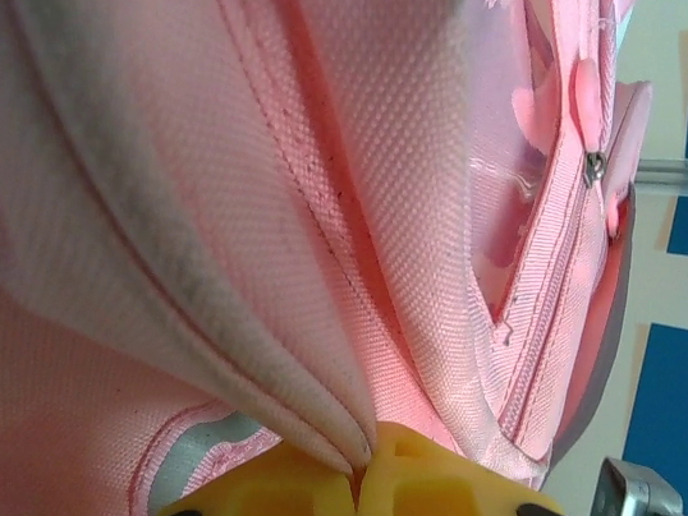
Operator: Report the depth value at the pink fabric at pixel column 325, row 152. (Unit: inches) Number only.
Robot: 3
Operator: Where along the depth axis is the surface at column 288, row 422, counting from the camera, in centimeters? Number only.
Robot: 7
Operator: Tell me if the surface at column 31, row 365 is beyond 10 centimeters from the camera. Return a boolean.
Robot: false
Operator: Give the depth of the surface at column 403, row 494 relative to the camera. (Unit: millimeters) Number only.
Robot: 72
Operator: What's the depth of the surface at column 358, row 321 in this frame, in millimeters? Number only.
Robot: 86
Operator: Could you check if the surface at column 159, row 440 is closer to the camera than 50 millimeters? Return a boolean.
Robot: false
